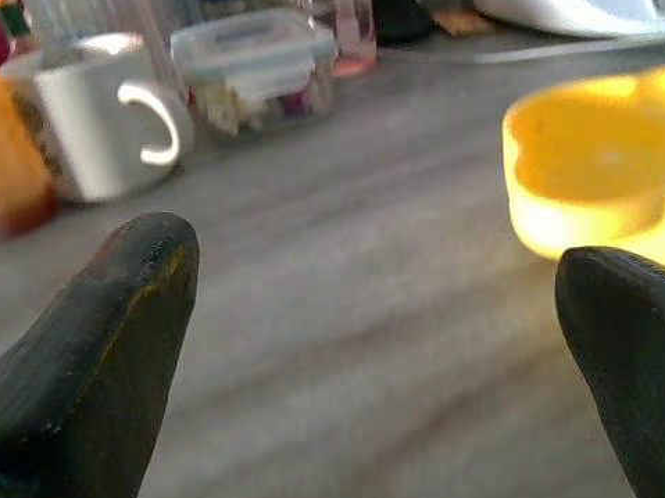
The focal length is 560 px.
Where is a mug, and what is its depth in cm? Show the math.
Pixel: (110, 129)
Edges: (38, 143), (157, 83)
Span in the image = √((157 - 38)² + (143 - 83)²) = 133 px
True span ≈ 7.7 cm
Distance = focal length × true span / span in the image = 560 × 7.7 / 133 = 32.4 cm
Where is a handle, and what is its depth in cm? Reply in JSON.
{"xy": [140, 93], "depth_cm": 31.3}
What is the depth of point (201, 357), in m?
0.215
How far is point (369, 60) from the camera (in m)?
0.514
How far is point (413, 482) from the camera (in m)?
0.159
